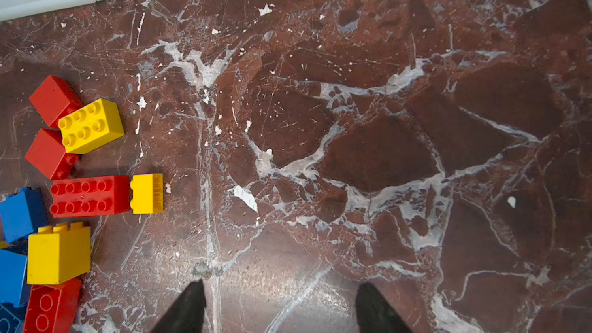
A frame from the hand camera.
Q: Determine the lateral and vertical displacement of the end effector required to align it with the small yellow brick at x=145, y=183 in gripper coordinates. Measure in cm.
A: left: 11.2 centimetres, down: 4.8 centimetres
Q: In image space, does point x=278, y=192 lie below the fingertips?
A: no
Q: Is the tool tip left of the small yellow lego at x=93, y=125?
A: no
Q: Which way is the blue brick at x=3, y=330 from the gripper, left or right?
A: left
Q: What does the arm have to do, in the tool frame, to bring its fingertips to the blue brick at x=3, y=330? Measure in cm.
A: left: 24.4 centimetres, down: 16.1 centimetres, forward: 8.3 centimetres
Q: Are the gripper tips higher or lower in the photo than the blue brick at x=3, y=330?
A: higher
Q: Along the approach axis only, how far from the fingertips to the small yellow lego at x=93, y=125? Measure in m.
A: 0.160 metres
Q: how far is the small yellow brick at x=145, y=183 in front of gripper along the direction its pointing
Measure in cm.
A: 13.2 centimetres
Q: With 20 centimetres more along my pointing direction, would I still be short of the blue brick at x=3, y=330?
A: no
